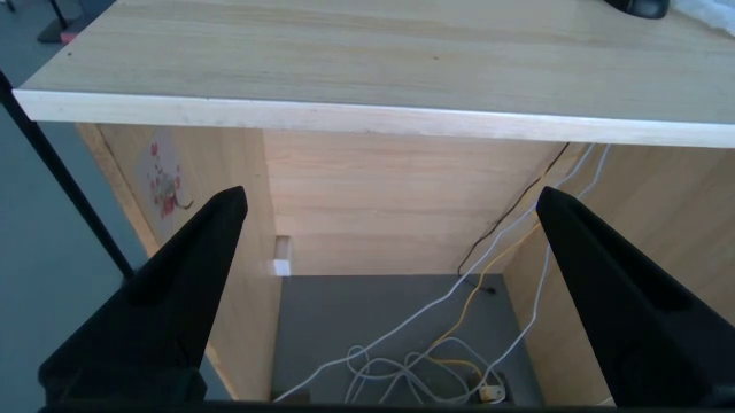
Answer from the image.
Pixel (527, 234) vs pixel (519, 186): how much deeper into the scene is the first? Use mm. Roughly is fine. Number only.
158

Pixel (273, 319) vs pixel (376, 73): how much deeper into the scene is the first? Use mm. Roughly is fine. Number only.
844

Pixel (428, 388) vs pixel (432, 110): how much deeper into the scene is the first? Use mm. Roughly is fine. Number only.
883

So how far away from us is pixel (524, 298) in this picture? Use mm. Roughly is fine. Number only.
1216

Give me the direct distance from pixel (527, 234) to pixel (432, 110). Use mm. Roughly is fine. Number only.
1077

